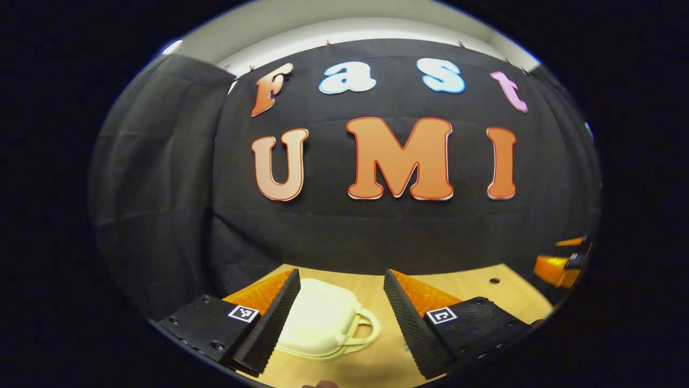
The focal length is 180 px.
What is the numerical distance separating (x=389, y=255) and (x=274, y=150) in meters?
0.698

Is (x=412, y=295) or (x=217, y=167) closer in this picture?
(x=412, y=295)

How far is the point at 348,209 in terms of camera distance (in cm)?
63.7

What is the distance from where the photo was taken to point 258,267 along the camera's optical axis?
30.27 inches

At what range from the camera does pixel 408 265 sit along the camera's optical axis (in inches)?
23.54

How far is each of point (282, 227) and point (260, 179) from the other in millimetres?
273

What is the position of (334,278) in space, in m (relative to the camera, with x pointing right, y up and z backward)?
(-0.045, -0.427, -0.722)

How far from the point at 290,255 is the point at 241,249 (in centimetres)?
32.8

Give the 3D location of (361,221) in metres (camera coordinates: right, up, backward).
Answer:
(0.066, -0.100, -0.631)

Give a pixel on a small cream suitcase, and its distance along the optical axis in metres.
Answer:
[323, 318], 0.312 metres

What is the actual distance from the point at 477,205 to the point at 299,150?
28.72 inches

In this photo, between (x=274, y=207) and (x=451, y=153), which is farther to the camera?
(x=274, y=207)

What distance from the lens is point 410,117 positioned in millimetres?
512

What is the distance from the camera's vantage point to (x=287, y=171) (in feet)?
2.259

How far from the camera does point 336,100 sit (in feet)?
1.921

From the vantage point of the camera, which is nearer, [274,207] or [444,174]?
[444,174]

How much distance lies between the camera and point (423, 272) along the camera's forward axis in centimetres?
58.0

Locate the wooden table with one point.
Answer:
[473,283]

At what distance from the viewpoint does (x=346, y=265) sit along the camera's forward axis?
0.679 meters
